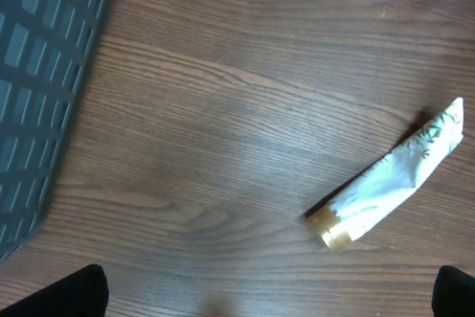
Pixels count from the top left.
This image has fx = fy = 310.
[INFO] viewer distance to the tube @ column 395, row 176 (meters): 0.34
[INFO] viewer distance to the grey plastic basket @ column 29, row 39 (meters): 0.20
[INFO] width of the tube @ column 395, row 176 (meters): 0.05
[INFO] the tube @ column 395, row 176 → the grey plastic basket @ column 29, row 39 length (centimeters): 34
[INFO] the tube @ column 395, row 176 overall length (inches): 8
